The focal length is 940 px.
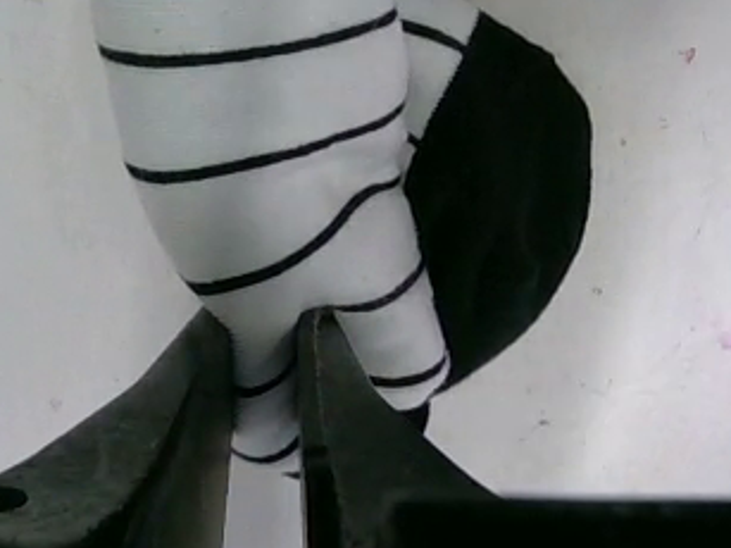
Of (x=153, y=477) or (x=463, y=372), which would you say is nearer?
(x=153, y=477)

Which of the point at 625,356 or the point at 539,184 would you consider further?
the point at 625,356

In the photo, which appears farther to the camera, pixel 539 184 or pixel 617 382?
pixel 617 382

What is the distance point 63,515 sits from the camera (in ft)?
0.230

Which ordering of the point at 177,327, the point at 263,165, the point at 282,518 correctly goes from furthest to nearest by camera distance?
the point at 282,518, the point at 177,327, the point at 263,165

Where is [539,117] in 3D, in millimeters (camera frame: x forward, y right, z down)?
(150, 27, -25)

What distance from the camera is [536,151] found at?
0.151m

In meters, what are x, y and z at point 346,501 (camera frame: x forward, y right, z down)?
(0.076, -0.002, 0.018)

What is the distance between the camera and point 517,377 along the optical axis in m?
0.182

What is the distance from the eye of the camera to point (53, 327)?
0.169 m

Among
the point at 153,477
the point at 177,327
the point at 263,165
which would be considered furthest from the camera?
the point at 177,327

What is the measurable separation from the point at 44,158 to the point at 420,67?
2.58 inches

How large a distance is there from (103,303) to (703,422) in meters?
0.118

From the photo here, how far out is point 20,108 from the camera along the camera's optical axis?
15.1 cm

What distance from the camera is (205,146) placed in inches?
4.85

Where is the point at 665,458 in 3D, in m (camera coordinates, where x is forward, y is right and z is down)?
(0.194, 0.059, 0.037)

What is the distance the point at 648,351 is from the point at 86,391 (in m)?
0.106

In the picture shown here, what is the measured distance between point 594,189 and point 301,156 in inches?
2.45

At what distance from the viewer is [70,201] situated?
159 mm

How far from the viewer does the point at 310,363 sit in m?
0.119

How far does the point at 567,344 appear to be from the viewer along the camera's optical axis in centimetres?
18.0

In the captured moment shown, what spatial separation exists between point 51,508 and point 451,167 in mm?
91
